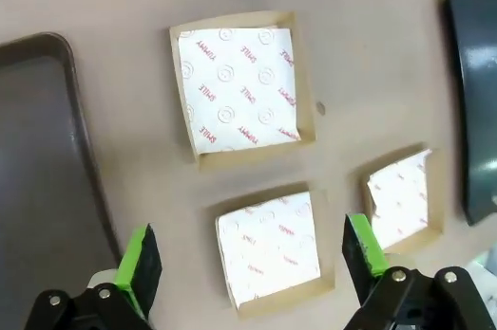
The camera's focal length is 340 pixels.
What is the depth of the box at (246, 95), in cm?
35.8
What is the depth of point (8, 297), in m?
0.309
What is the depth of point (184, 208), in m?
0.361
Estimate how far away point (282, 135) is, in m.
0.379
